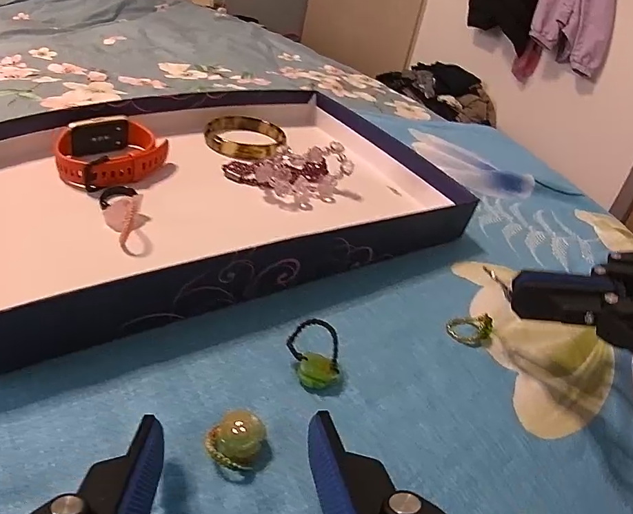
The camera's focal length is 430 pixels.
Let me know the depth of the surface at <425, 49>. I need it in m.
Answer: ~1.867m
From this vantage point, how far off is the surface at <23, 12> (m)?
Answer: ~1.154m
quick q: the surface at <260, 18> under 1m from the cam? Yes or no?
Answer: No
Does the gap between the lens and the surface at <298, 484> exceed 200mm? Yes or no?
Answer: No
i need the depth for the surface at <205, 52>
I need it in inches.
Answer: ~36.8in
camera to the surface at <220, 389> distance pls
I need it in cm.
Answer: ~14.8cm
